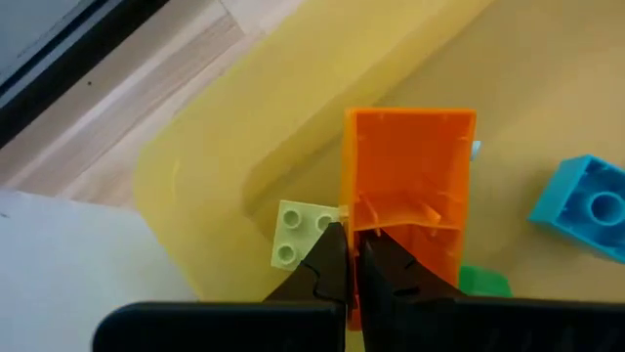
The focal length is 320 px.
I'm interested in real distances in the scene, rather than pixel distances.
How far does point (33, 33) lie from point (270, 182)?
18.2 cm

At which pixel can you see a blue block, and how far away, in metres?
[586,204], 0.124 metres

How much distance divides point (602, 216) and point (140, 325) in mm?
162

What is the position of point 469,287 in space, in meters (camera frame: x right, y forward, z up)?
(0.061, 0.124, -0.043)

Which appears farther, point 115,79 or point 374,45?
point 115,79

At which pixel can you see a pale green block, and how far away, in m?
[301,233], 0.149 m

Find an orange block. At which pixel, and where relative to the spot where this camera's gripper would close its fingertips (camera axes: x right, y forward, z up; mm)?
[410, 186], offset (21, -7, 17)

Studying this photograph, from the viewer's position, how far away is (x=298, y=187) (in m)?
0.17

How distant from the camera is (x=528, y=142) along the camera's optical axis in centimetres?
15.2

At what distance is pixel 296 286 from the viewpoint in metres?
0.06

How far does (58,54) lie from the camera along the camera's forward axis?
0.19 m

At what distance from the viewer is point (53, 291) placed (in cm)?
19.2

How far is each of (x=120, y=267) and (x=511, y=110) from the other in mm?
231

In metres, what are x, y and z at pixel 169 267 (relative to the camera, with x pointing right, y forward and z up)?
(-0.083, 0.179, -0.050)

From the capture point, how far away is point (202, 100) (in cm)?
18.5

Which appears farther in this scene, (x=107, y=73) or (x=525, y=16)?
(x=107, y=73)

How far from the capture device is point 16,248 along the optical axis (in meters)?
0.20

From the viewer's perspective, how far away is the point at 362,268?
0.08 metres

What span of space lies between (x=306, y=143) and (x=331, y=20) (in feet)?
0.23

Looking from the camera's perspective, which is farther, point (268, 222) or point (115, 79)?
point (115, 79)
